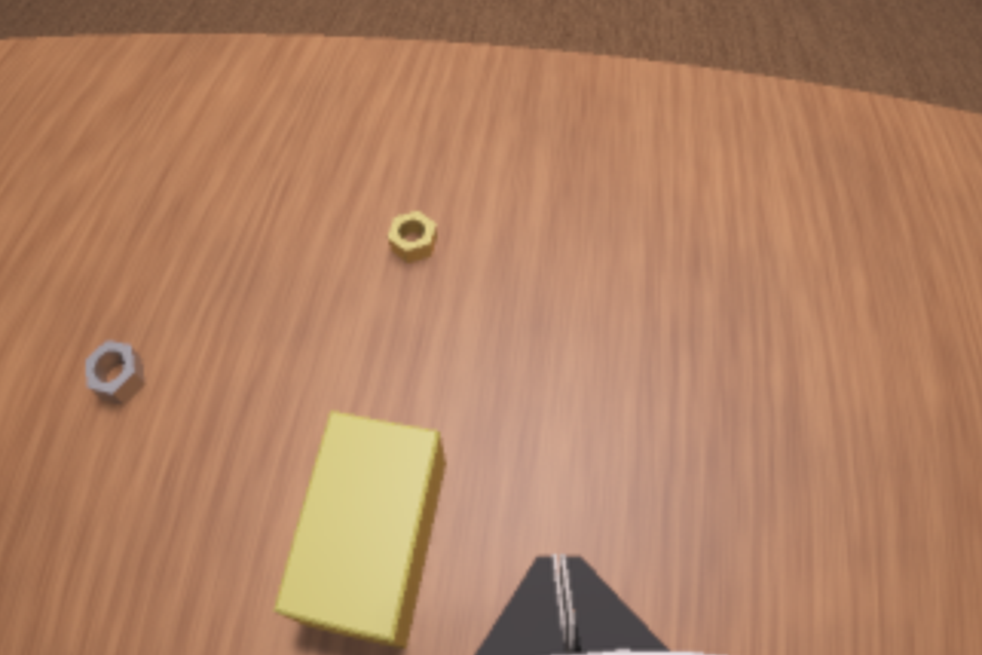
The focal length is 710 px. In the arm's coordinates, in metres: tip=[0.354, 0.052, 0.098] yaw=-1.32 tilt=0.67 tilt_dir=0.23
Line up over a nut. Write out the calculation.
Nut: pixel (411, 228)
Going straight down, the gripper lands at: (542, 611)
Error right in the image ≈ -0.048 m
Error up in the image ≈ 0.137 m
Image right, in the arm's axes = (cos(yaw), sin(yaw)) = (cos(-1.32), sin(-1.32)) = (0.248, -0.969)
Image up, in the arm's axes = (-sin(yaw), cos(yaw)) = (0.969, 0.248)
Move = error right * image right + error up * image up = -0.048 * (0.248, -0.969) + 0.137 * (0.969, 0.248) = (0.121, 0.080) m
Goal = tip + move = (0.354, 0.052) + (0.121, 0.080) = (0.475, 0.132) m
Length of the move = sqrt(0.121^2 + 0.080^2) = 0.145 m
Lined up already (within 0.02 m)? 0.145 >= 0.02, so no
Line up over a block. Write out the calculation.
Block: pixel (365, 531)
Going straight down, the gripper lands at: (542, 611)
Error right in the image ≈ -0.047 m
Error up in the image ≈ 0.016 m
Image right, in the arm's axes = (cos(yaw), sin(yaw)) = (cos(-1.32), sin(-1.32)) = (0.248, -0.969)
Image up, in the arm's axes = (-sin(yaw), cos(yaw)) = (0.969, 0.248)
Move = error right * image right + error up * image up = -0.047 * (0.248, -0.969) + 0.016 * (0.969, 0.248) = (0.004, 0.050) m
Goal = tip + move = (0.354, 0.052) + (0.004, 0.050) = (0.358, 0.102) m
Length of the move = sqrt(0.004^2 + 0.050^2) = 0.050 m
Lined up already (within 0.02 m)? 0.050 >= 0.02, so no
